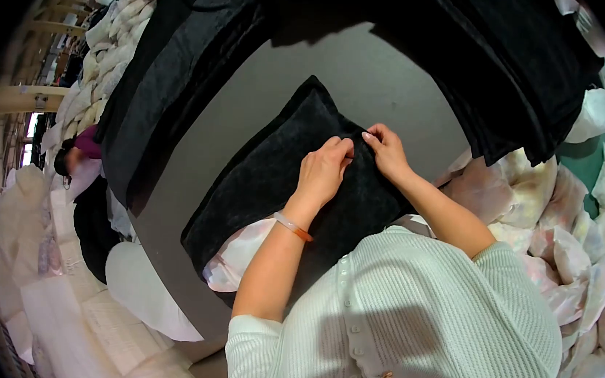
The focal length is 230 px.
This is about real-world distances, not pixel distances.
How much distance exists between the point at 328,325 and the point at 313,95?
387 millimetres

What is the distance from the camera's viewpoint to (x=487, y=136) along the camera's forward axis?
0.360 metres

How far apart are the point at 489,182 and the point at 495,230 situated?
0.293 m

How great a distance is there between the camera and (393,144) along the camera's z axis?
345 millimetres

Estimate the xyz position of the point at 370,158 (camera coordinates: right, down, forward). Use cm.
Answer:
(12.0, -5.5, 38.7)

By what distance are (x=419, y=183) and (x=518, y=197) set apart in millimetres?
960

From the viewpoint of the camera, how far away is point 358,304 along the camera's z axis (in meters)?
0.226

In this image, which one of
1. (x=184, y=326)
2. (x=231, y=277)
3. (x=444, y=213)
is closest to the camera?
(x=444, y=213)

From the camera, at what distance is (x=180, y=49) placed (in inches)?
20.52

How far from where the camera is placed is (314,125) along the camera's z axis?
39.2 cm

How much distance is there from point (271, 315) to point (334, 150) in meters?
0.267

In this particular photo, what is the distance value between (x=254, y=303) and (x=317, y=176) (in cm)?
20.7

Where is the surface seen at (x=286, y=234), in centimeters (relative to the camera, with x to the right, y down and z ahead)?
(-2.2, 6.3, 31.0)

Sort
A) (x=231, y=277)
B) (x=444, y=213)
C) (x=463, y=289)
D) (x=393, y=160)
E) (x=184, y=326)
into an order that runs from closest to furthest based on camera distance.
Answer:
(x=463, y=289)
(x=444, y=213)
(x=393, y=160)
(x=231, y=277)
(x=184, y=326)

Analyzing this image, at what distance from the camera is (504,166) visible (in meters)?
0.779

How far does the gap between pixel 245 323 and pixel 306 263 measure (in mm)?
146

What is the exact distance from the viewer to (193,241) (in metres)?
0.469

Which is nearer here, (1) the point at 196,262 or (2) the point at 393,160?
(2) the point at 393,160

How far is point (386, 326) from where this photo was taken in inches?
7.27

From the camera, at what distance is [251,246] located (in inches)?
15.25

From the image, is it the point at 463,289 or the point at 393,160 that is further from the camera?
the point at 393,160

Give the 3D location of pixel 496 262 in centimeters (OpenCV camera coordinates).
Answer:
(25.0, 8.8, 19.6)

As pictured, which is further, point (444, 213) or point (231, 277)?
point (231, 277)
